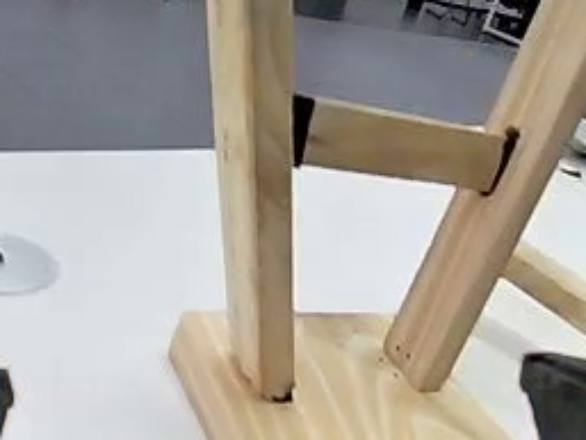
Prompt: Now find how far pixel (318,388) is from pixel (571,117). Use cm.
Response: 15.0 centimetres

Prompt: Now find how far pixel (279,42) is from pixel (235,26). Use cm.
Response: 1.4 centimetres

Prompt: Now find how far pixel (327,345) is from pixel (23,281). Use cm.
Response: 17.0 centimetres

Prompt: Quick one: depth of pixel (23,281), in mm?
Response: 369 millimetres

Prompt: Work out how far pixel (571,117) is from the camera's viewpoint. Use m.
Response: 0.297 metres

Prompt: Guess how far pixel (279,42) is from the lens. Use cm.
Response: 23.3 centimetres

